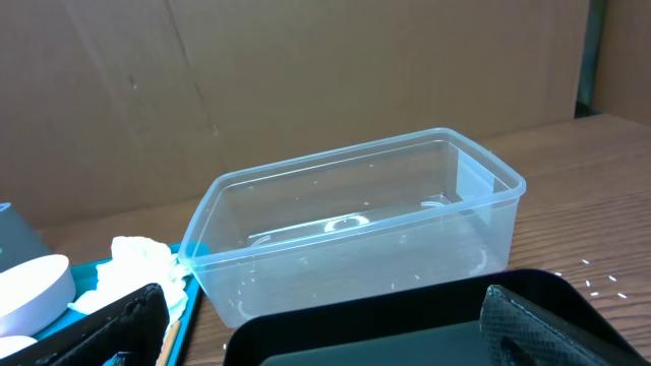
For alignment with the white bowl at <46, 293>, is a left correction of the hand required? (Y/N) Y
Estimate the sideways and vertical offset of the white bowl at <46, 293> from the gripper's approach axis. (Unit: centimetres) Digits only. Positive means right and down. [-30.6, 19.0]
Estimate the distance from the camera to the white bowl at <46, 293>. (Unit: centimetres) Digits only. 36.0
